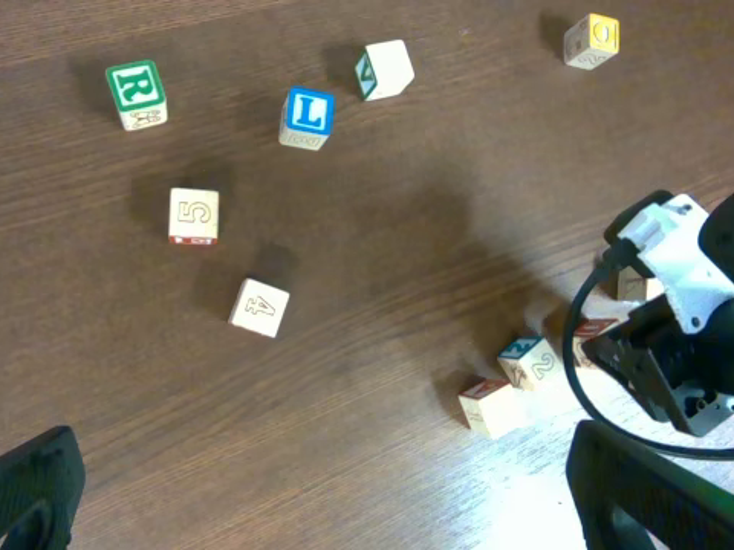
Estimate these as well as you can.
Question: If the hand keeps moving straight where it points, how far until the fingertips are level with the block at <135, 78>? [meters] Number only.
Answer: 0.263

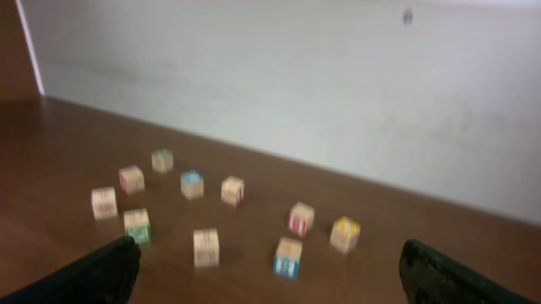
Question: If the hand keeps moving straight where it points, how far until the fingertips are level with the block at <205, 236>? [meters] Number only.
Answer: 0.204

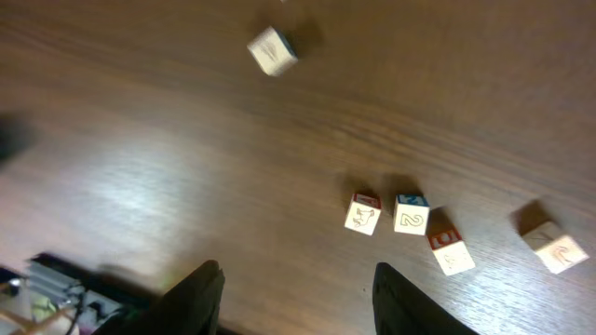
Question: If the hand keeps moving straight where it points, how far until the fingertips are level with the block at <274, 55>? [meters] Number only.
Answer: 0.238

